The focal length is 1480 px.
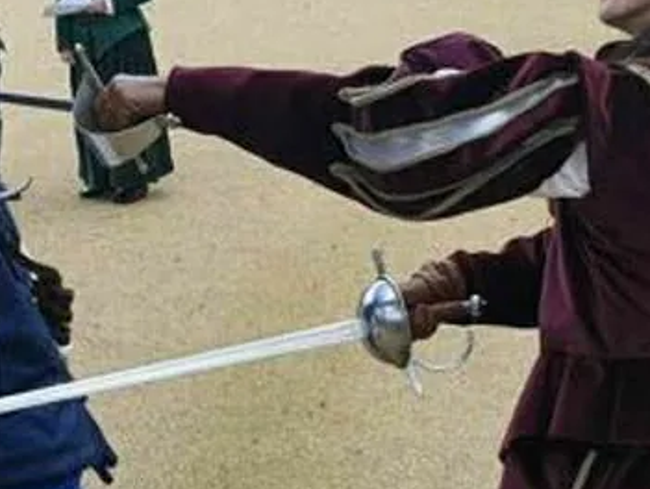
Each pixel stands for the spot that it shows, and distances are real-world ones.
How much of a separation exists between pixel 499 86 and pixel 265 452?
3.05m

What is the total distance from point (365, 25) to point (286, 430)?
1149 cm

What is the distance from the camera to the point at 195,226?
25.7ft

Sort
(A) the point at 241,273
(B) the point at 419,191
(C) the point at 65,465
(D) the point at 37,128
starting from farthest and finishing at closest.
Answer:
(D) the point at 37,128, (A) the point at 241,273, (C) the point at 65,465, (B) the point at 419,191

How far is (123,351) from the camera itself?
19.2 ft

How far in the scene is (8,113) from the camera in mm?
11308

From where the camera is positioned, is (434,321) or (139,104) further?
(434,321)

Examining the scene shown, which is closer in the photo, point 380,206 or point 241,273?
point 380,206

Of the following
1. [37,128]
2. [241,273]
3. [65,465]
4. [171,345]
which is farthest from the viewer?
[37,128]

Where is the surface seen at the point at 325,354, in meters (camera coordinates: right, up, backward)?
(0.00, -0.42, -5.69)

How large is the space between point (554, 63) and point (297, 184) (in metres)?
7.13

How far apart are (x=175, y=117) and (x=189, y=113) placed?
37 millimetres

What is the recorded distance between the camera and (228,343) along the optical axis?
592 cm

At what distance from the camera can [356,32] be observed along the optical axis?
1534 cm

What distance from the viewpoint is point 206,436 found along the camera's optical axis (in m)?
4.90

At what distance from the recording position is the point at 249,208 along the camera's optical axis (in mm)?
8245

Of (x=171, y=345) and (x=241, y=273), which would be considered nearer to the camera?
(x=171, y=345)

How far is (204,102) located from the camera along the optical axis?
1.92 meters

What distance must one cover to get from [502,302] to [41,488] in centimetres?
82

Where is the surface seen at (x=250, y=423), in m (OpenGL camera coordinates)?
(-0.25, -0.60, -5.00)

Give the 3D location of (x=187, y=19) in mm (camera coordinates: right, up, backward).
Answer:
(-1569, 2578, -16846)

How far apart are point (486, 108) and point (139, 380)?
0.66 m

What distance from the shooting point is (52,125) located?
10.9m
